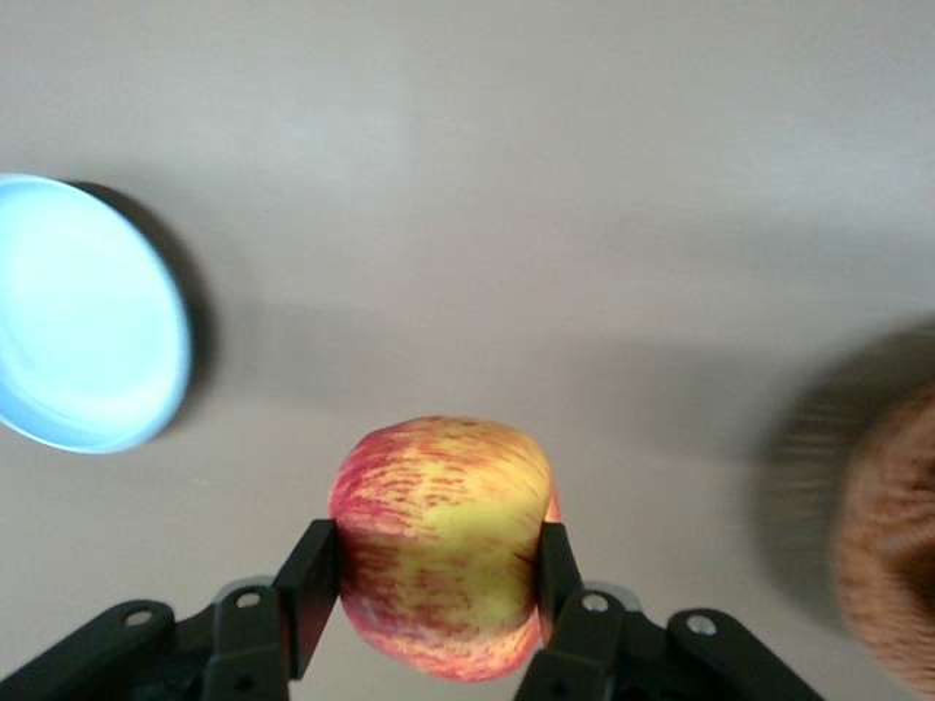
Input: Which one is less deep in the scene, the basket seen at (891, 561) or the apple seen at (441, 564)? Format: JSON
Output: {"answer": "apple"}
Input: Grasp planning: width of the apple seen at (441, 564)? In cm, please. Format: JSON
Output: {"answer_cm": 5.0}
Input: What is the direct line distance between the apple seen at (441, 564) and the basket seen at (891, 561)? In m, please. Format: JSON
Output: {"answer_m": 0.356}
